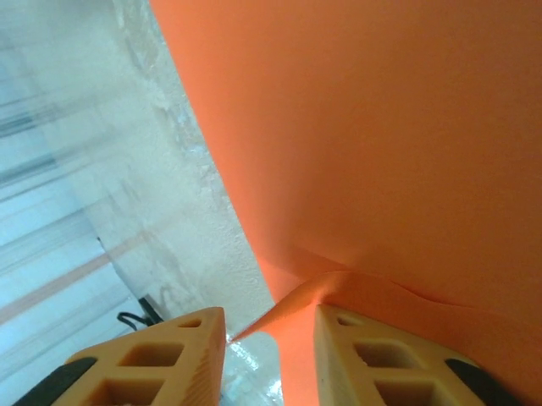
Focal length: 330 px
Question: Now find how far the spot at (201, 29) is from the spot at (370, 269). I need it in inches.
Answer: The 3D distance between the spot at (370, 269) and the spot at (201, 29) comes to 2.6 in.

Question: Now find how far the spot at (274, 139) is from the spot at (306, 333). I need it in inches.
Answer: The 3D distance between the spot at (306, 333) and the spot at (274, 139) comes to 2.4 in.

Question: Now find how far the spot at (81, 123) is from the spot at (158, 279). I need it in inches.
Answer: The 3D distance between the spot at (158, 279) and the spot at (81, 123) comes to 6.0 in.

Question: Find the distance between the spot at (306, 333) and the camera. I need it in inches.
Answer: The range from the camera to the spot at (306, 333) is 4.1 in.

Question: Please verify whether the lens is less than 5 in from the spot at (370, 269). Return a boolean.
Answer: true

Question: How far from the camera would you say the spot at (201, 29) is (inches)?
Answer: From where the picture was taken, the spot at (201, 29) is about 3.0 in away.

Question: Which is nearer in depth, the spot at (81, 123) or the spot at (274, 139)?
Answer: For the spot at (81, 123) versus the spot at (274, 139), closer to the camera is the spot at (274, 139).

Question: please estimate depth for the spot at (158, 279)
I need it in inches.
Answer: The range from the camera to the spot at (158, 279) is 12.3 in.

